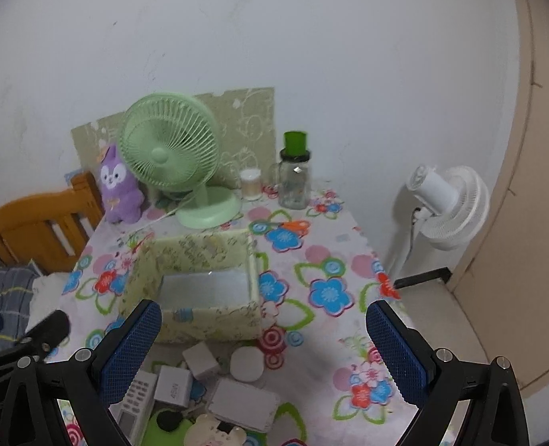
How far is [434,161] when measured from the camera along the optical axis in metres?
0.76

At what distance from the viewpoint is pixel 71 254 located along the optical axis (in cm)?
74.3

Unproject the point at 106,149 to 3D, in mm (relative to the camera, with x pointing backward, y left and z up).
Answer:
(-544, 463, 209)

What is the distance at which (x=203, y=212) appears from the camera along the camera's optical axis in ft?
1.93

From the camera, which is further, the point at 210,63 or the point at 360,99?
the point at 360,99

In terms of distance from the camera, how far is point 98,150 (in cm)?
56.5

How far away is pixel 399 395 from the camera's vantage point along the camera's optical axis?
0.26 meters

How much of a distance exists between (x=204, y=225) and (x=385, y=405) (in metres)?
0.52

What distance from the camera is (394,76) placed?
567 mm

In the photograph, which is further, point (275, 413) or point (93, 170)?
point (93, 170)

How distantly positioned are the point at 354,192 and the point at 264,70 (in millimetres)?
485

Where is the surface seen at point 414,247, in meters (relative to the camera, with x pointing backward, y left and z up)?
(-1.067, -0.693, -0.117)

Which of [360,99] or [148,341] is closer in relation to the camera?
[148,341]

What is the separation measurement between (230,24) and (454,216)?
2.642 feet

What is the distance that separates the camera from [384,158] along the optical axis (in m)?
0.73

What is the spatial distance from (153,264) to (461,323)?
59.98 inches

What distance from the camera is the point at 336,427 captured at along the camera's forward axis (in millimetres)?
232

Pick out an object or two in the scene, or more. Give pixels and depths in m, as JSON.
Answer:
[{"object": "floral tablecloth", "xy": [329, 293], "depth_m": 0.415}]
